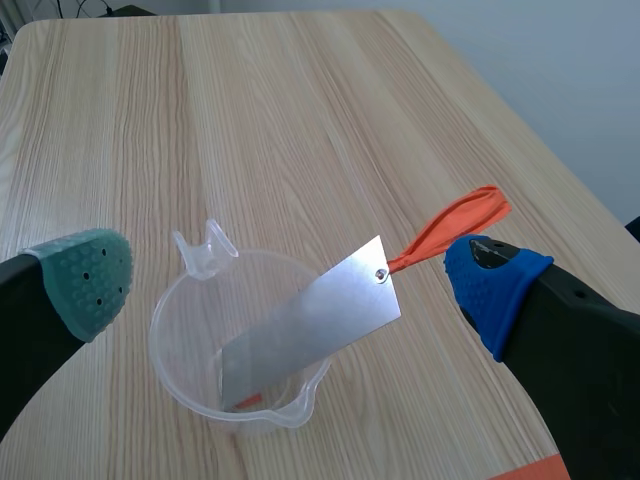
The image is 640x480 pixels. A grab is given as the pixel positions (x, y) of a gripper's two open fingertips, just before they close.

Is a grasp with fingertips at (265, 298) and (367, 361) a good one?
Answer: No

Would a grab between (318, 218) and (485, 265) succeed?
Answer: Yes

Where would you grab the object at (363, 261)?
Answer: [[288, 281], [343, 383]]

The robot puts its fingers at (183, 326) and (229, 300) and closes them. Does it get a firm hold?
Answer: No

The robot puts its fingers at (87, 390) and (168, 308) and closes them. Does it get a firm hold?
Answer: No

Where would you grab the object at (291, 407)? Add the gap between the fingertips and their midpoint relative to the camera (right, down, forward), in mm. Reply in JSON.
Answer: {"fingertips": [[147, 396], [199, 364]], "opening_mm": 30, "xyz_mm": [-81, 76, 208]}

